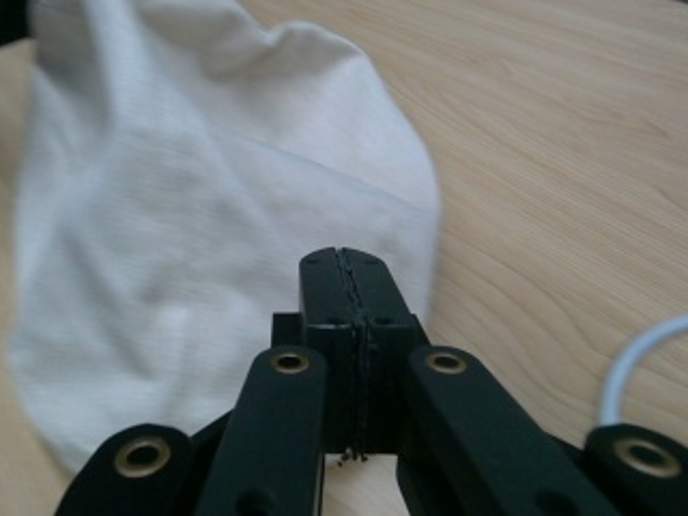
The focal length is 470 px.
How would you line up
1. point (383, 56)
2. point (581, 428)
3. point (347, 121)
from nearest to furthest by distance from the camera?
point (581, 428) → point (347, 121) → point (383, 56)

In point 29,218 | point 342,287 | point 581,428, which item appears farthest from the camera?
point 29,218

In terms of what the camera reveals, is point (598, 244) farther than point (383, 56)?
No

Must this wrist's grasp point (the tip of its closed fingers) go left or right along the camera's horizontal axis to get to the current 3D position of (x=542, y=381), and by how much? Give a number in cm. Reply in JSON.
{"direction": "right", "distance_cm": 7.5}

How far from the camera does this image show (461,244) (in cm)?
22.3

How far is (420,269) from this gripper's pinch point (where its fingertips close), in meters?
0.100

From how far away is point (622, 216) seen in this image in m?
0.237

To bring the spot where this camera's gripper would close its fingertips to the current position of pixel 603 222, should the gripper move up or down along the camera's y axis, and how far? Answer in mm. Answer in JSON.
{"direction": "up", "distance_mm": 23}

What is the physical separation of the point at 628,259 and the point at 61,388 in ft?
0.792

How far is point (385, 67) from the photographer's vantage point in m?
0.331

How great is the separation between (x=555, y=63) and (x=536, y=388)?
0.824 feet

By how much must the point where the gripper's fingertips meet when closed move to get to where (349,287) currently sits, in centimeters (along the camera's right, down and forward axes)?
(0.3, -0.1, -1.8)

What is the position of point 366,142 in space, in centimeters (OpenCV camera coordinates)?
(1.2, -6.3, 25.7)

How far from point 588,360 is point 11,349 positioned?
22.5 cm

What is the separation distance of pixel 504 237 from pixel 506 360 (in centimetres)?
6.5

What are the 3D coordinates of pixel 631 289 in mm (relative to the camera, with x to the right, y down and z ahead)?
(120, 13, 208)

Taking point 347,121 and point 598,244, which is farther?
point 347,121

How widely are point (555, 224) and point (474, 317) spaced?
7.2 cm

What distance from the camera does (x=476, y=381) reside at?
69 mm

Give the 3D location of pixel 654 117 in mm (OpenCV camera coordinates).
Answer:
(181, -83, 292)

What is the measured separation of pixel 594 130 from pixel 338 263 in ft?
0.773

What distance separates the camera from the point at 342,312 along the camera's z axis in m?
0.084

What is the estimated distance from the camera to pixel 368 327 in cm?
7.9

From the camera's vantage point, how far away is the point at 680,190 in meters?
0.250

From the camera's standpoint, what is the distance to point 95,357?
0.553ft

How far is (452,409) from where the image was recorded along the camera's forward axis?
0.063m
